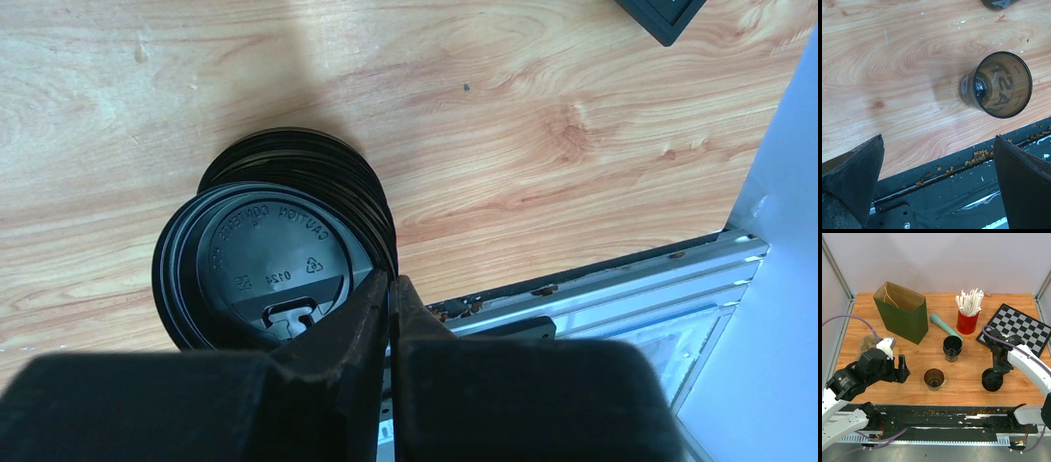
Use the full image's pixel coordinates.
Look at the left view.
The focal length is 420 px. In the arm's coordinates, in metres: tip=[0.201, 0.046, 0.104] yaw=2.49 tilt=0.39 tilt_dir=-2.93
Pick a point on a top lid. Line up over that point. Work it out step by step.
Top lid: at (274, 259)
Going straight down, the gripper lands at: (381, 256)
Gap right in the picture ≈ -0.039 m
Gap up in the picture ≈ -0.001 m
Picture right, in the arm's axes = (cos(yaw), sin(yaw)) = (cos(2.49), sin(2.49)) = (-0.795, 0.606)
Picture up, in the arm's axes = (-sin(yaw), cos(yaw)) = (-0.606, -0.795)
Move = gap right × picture right + gap up × picture up = -0.039 × (-0.795, 0.606) + (-0.001) × (-0.606, -0.795) = (0.032, -0.023) m
Goal = tip + move = (0.201, 0.046) + (0.032, -0.023) = (0.233, 0.023) m
Distance to move = √(0.032² + (-0.023)²) = 0.039 m
Lined up to begin with (within 0.02 m)? 0.039 ≥ 0.02, so no
